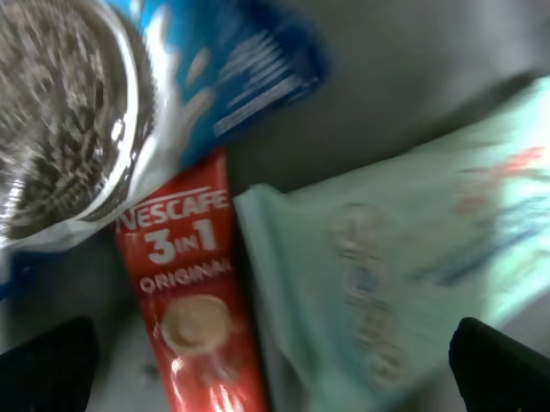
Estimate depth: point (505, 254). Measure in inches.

I'd say 4.9 inches.

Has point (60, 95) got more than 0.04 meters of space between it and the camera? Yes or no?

Yes

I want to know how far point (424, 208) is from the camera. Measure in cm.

It's roughly 10.5 centimeters from the lens.

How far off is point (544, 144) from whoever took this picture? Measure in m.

I'd estimate 0.123 meters.

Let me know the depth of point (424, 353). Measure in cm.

Somewhere near 11.6 centimeters.

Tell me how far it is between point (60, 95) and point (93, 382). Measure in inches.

It's about 3.0 inches.

